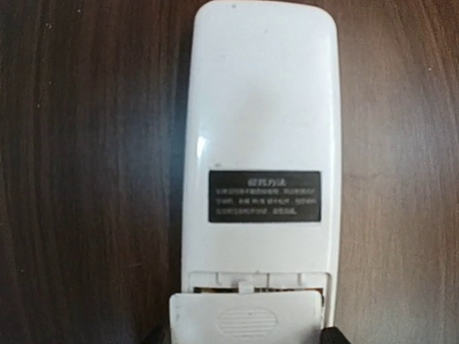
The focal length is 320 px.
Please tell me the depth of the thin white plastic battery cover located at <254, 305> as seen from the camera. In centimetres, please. 9.2 cm
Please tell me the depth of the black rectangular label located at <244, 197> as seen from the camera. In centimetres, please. 10.1 cm
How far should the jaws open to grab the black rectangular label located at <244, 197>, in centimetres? 1.6 cm
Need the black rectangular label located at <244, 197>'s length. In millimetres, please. 36 mm
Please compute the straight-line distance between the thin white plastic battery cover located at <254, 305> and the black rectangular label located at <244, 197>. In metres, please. 0.034 m
